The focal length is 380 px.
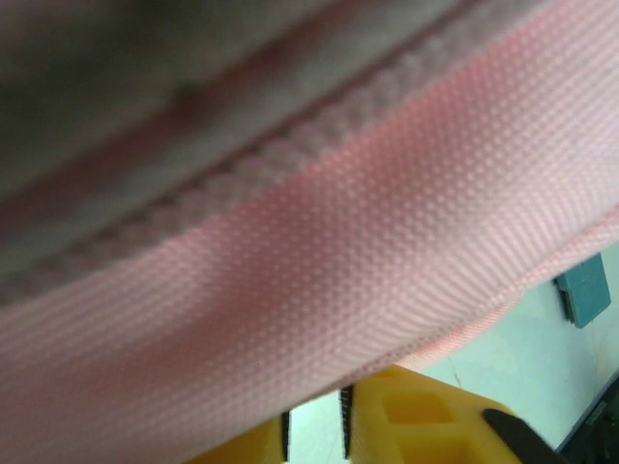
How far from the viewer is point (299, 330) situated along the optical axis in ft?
0.198

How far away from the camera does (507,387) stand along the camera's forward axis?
0.308 meters

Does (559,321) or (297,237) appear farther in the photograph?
(559,321)

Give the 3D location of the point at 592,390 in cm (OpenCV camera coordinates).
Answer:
(29.2, 16.4, 38.9)

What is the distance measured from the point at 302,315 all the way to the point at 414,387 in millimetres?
29

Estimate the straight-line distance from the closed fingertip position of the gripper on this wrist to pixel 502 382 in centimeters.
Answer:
27.5

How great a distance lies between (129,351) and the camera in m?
0.062

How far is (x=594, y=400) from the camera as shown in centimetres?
38.8

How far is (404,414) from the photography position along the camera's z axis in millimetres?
71

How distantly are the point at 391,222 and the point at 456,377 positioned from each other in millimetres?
259

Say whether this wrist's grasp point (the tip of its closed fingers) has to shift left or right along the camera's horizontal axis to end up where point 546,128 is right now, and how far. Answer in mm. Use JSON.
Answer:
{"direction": "right", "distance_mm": 35}

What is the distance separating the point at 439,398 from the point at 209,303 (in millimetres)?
45

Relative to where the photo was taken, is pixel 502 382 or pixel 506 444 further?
pixel 502 382

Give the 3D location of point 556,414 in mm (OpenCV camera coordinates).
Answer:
(227, 168, 346)

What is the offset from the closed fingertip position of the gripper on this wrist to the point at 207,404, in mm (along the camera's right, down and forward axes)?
(-18, -8, -35)

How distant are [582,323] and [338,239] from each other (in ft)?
1.355

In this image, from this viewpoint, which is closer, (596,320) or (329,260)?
(329,260)

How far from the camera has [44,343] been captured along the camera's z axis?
60 millimetres

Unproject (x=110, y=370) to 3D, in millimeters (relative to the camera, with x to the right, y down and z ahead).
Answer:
(-33, 23, 62)

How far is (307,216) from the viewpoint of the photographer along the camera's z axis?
0.204ft

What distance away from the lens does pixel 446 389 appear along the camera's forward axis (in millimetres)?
71

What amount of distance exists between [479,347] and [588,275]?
179 mm

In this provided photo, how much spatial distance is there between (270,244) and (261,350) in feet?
0.056

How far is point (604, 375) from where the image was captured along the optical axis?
1.340 feet

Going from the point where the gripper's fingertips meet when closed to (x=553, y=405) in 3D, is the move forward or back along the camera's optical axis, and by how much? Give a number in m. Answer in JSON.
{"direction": "forward", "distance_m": 0.251}
